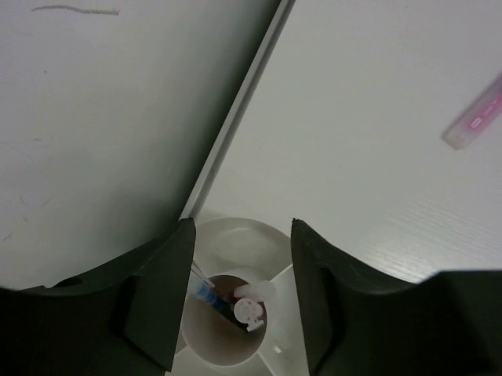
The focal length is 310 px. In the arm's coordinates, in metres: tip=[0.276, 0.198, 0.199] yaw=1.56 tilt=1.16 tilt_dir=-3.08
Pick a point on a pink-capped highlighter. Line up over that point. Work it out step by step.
Pink-capped highlighter: pixel (485, 111)
Going straight down, the gripper lands at: (272, 252)
Offset right in the picture ≈ 0.226 m
Offset up in the picture ≈ 0.141 m
Picture right, in the arm's axes = (cos(yaw), sin(yaw)) = (cos(1.56), sin(1.56)) = (0.011, 1.000)
Picture up, in the arm's axes = (-sin(yaw), cos(yaw)) = (-1.000, 0.011)
Move = offset right × picture right + offset up × picture up = 0.226 × (0.011, 1.000) + 0.141 × (-1.000, 0.011) = (-0.139, 0.228) m
Target = tip + move = (0.276, 0.198) + (-0.139, 0.228) = (0.137, 0.426) m
Distance to move = √((-0.139)² + 0.228²) = 0.267 m
Already lined up (within 0.02 m)? 0.267 ≥ 0.02, so no
